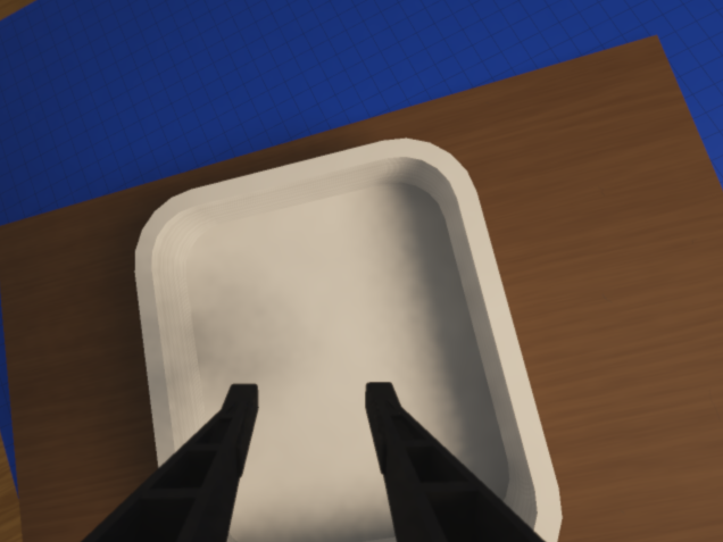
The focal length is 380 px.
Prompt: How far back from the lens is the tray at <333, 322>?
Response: 17.4 cm

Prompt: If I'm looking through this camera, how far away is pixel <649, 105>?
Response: 18.4 cm

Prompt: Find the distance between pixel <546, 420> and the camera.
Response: 16.8 cm

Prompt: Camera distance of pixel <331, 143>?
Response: 18.9 cm

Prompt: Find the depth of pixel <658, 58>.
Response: 18.7 cm

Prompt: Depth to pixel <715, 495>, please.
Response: 16.2 cm

